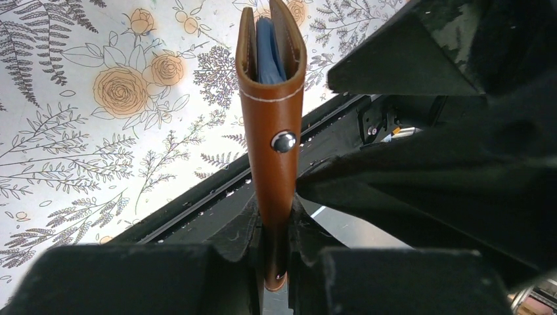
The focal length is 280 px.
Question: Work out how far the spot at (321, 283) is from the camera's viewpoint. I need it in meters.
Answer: The depth is 0.03m.

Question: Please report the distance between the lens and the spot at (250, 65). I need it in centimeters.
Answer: Roughly 8cm.

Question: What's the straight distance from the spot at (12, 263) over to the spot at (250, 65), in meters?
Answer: 0.27m

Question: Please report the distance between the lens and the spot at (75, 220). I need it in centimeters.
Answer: It's 24cm away.

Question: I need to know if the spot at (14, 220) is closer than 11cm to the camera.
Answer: no

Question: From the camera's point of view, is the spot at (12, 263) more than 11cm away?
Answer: yes

